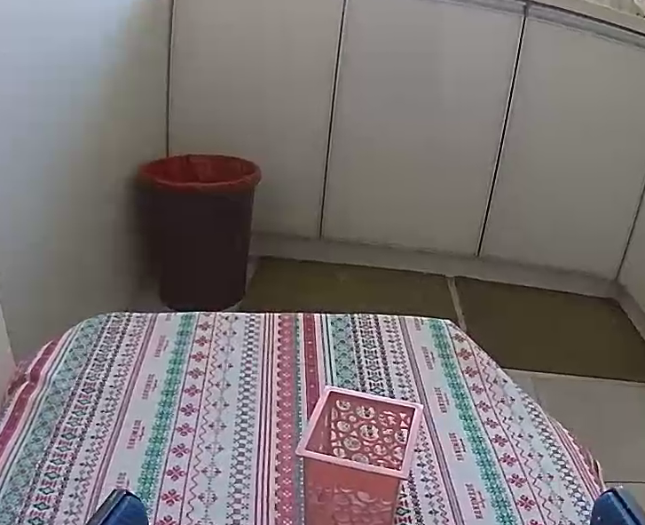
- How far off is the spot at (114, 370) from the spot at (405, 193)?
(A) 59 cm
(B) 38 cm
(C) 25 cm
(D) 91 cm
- D
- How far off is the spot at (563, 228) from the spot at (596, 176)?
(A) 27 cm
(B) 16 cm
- B
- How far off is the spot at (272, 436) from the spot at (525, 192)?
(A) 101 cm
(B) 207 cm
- A
